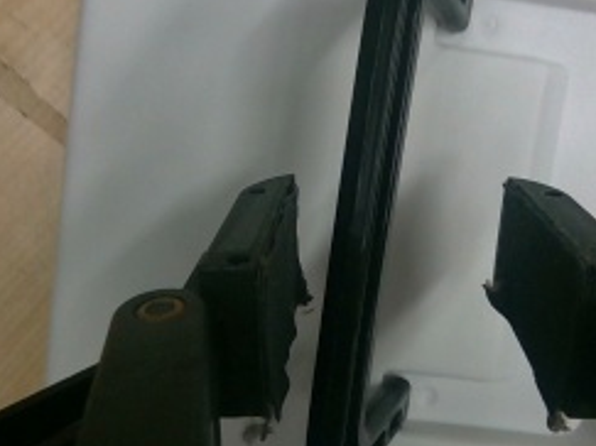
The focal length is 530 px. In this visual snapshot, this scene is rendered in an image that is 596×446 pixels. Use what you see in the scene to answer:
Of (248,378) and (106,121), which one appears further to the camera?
(106,121)

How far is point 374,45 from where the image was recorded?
0.247ft

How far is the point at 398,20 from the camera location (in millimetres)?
76

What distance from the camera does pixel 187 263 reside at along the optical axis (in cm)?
15.4

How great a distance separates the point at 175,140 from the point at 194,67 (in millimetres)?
22

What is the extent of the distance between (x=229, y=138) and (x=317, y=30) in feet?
0.13

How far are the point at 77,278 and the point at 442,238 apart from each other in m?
0.10

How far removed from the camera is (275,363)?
0.271ft

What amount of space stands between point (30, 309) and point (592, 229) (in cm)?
15.3

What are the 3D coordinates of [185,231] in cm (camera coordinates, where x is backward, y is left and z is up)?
(-15.3, 3.1, -0.2)

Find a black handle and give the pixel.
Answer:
(383, 155)

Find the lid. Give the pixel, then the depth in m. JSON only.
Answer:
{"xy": [187, 57], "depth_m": 0.151}

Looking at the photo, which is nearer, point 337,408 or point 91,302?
point 337,408

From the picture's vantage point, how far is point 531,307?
0.09 meters

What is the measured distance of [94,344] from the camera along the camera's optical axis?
0.16 metres

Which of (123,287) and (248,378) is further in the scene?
(123,287)

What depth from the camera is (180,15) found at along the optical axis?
0.15 m

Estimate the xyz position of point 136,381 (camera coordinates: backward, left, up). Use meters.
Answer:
(-0.062, 0.018, -0.018)

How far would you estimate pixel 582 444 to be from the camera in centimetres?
15.1
